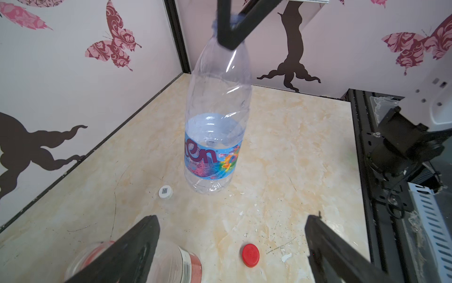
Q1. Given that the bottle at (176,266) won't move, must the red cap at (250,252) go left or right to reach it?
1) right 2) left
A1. 2

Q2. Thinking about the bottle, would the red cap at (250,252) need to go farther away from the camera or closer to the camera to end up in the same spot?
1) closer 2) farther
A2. 1

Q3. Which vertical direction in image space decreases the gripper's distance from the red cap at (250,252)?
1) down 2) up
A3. 1

